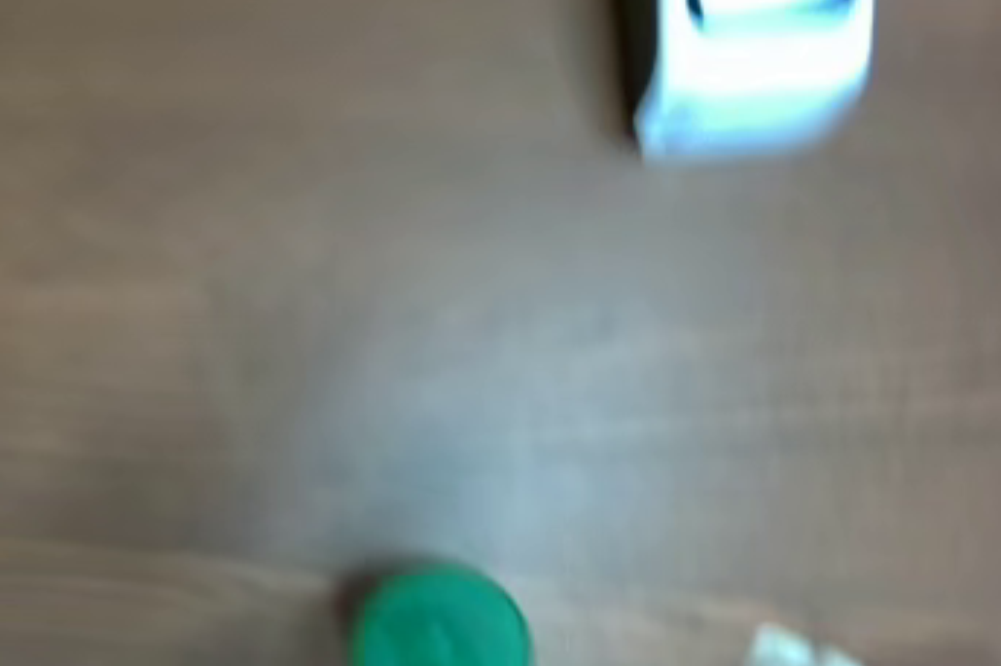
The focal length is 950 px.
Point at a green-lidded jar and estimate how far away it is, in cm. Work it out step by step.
Location: (439, 626)
Edge pixels: (351, 654), (532, 654)
Size in the image = 532 - 351 = 181 px
Actual size ≈ 6.5 cm
Depth = focal length × actual size / size in the image = 950 × 6.5 / 181 = 34.1 cm
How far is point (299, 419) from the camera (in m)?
0.432
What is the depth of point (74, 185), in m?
0.437
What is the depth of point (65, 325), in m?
0.432
